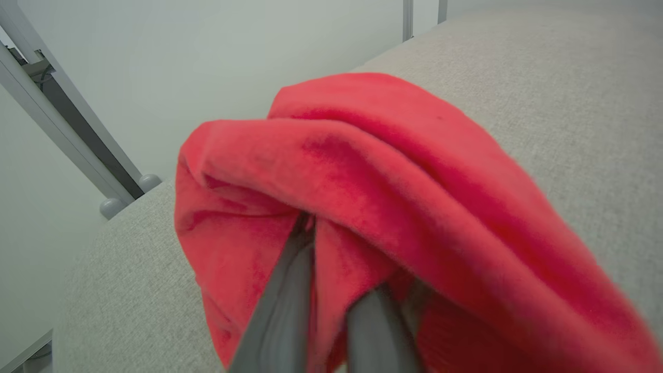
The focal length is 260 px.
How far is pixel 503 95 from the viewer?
241mm

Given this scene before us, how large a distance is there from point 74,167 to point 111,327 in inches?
16.18

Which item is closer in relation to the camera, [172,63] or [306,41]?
[172,63]

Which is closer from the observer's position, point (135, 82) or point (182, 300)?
point (182, 300)

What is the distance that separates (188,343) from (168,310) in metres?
0.032

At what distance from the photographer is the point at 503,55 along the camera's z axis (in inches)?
12.69

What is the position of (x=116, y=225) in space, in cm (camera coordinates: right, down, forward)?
(-22.1, 4.2, 25.7)

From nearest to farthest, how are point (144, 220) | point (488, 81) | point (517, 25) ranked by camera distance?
point (144, 220), point (488, 81), point (517, 25)

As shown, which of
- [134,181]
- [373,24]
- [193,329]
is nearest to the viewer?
[193,329]

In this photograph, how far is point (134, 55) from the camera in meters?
0.431

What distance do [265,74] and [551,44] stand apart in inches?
21.81

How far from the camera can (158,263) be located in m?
0.190

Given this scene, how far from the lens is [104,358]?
0.499 ft

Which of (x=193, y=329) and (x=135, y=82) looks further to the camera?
(x=135, y=82)

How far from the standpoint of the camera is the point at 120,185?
48.6 cm

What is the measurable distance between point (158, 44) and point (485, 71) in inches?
21.01

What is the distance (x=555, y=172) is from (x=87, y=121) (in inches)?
24.62

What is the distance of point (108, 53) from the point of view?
0.405 meters

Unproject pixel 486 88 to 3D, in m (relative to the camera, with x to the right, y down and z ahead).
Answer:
(0.163, -0.100, 0.259)

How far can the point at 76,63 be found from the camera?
15.00 inches

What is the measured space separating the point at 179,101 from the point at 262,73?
0.674 ft

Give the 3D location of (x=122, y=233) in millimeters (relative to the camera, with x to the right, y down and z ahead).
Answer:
(-200, 47, 240)

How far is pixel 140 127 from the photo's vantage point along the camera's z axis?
47.8 cm
